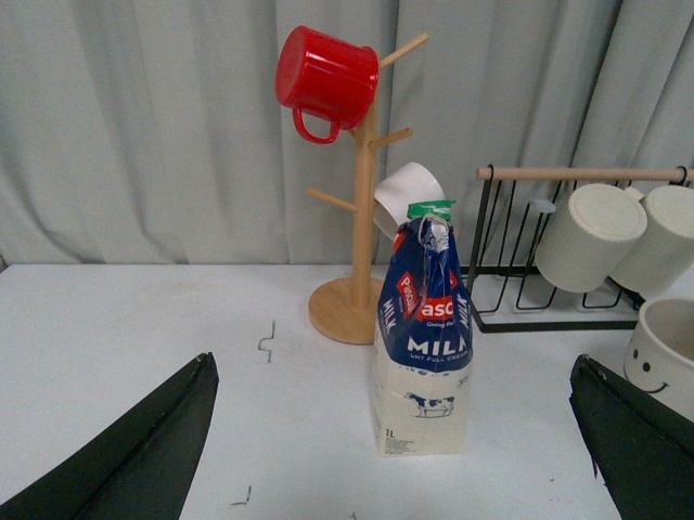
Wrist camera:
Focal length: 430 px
### Not the length, the width: how wide is the cup at column 326, row 78?
(A) 19.5 centimetres
(B) 13.2 centimetres
(C) 6.0 centimetres
(D) 8.9 centimetres
(D)

